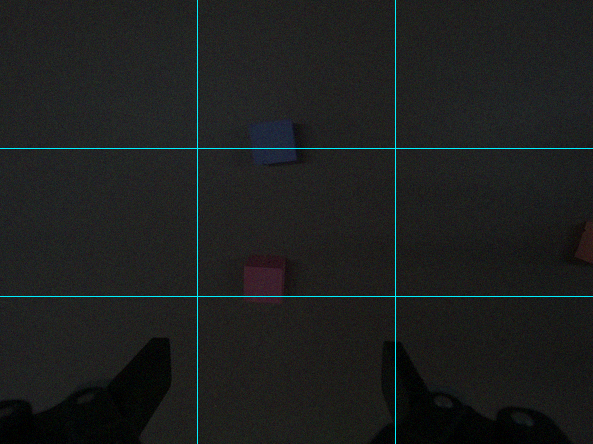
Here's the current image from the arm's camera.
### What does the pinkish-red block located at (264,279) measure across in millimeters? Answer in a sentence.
The width across the pinkish-red block located at (264,279) works out to 65 millimetres.

